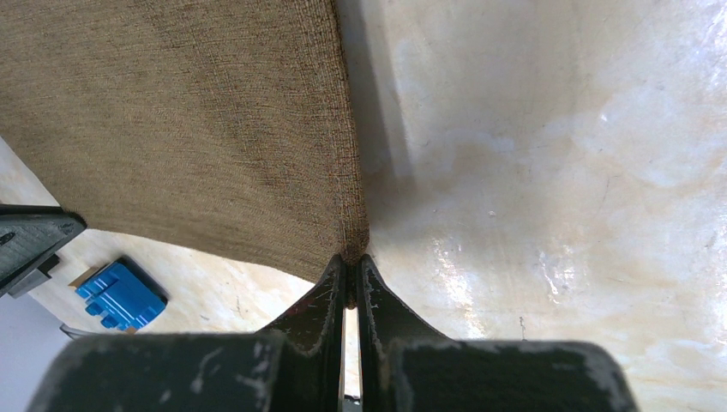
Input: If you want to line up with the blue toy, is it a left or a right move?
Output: Left
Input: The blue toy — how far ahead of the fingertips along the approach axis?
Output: Around 5.5 cm
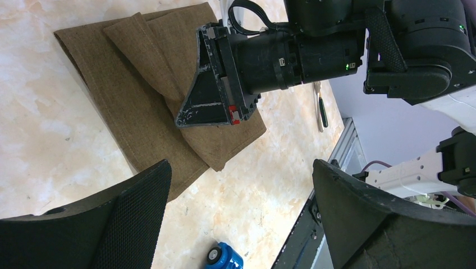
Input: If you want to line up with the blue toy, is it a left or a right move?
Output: Left
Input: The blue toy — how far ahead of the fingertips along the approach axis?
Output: Around 1.4 cm
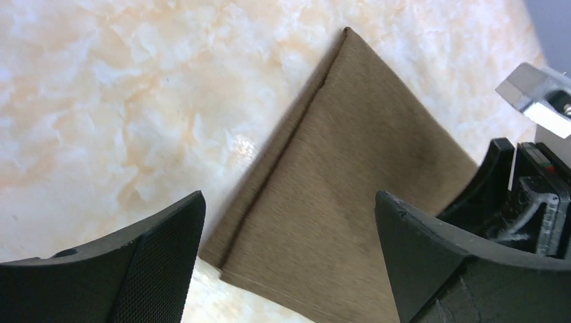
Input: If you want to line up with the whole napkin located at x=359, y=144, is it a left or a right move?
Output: Right
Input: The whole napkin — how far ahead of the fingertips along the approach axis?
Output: Around 11.5 cm
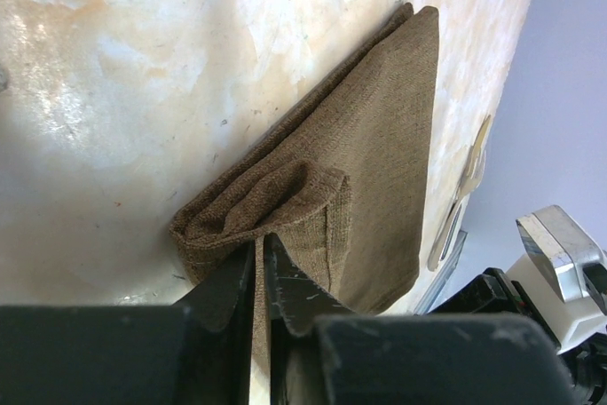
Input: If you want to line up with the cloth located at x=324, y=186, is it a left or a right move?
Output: Right
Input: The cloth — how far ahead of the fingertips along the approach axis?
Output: Around 0.7 cm
